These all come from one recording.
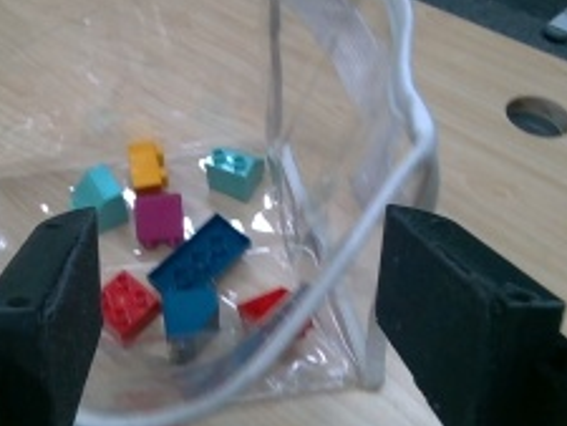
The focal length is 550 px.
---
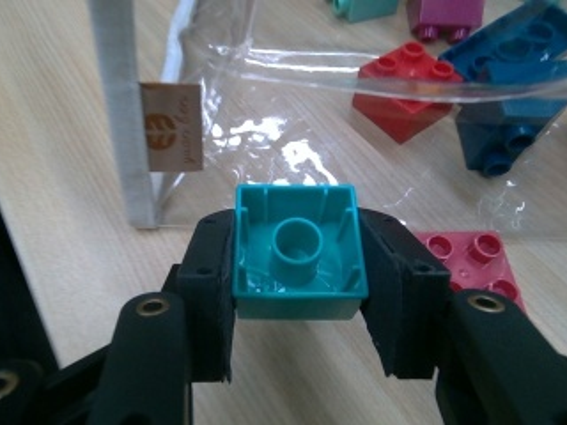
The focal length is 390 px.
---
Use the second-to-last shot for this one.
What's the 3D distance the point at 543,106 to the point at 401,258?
~0.447 meters
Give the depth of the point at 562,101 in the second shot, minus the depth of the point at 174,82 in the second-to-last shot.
-0.327 meters
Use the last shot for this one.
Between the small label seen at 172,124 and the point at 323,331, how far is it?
~0.083 meters
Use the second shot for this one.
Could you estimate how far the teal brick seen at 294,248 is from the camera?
~0.104 meters
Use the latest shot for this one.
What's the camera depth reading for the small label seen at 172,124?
~0.120 meters
